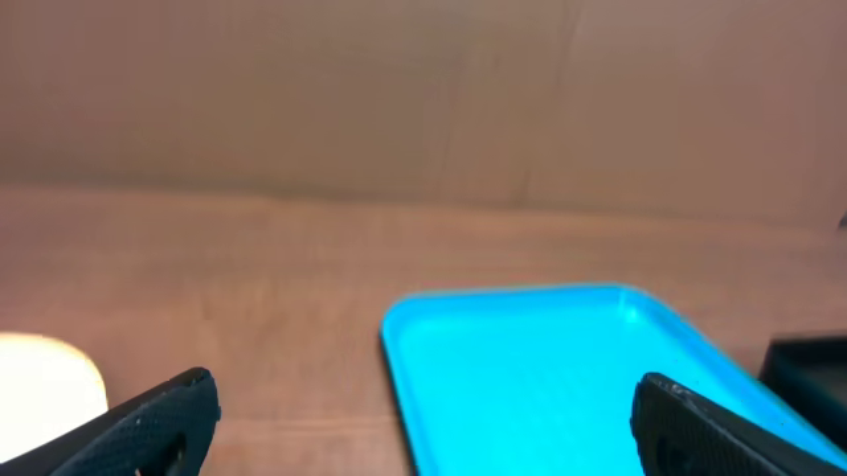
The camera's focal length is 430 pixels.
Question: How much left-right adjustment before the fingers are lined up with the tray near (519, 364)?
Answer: 80 mm to the right

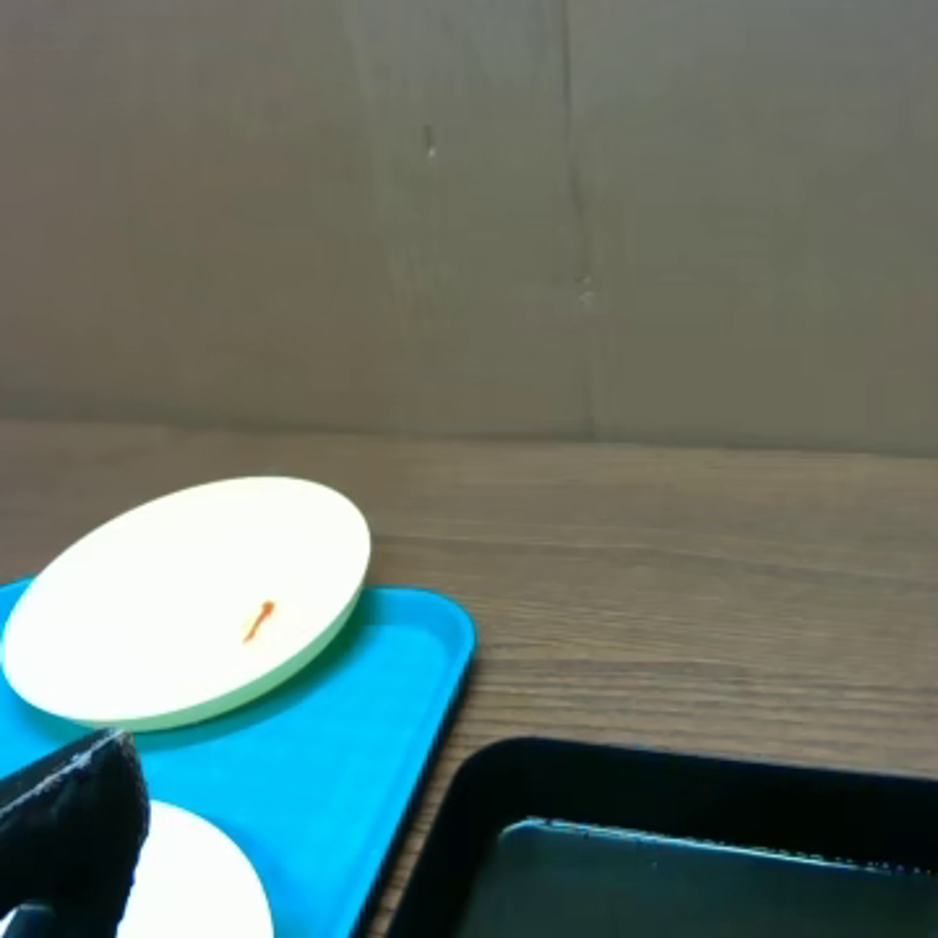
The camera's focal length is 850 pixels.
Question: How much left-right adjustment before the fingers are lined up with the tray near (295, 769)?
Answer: 107 mm to the left

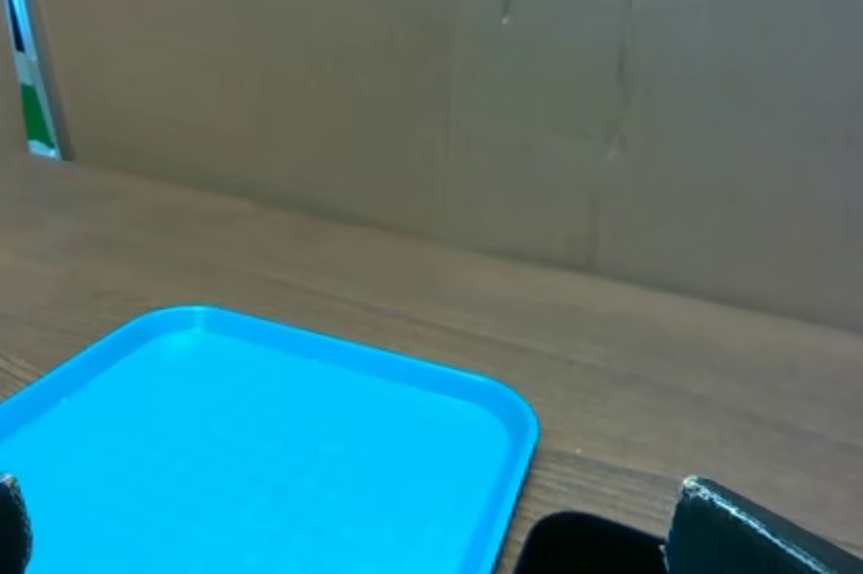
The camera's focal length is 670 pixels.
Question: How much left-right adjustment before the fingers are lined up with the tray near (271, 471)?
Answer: 43 mm to the left

